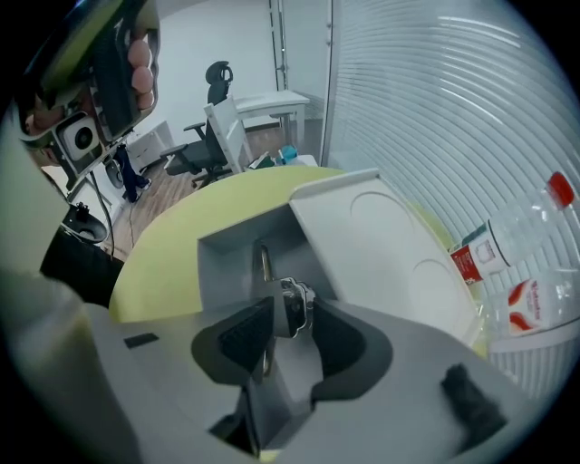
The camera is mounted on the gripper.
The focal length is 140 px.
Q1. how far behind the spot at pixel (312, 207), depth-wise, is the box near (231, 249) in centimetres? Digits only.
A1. 3.6

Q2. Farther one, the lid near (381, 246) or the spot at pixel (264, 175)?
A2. spot at pixel (264, 175)

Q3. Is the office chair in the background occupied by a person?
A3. No, it is unoccupied.

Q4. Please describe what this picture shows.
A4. A wide-angle view from a gripper shows its jaws above a container on a round yellow-green table, with plastic bottles to the right and an office chair and a white desk in the background.

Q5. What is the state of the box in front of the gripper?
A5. The box is open.

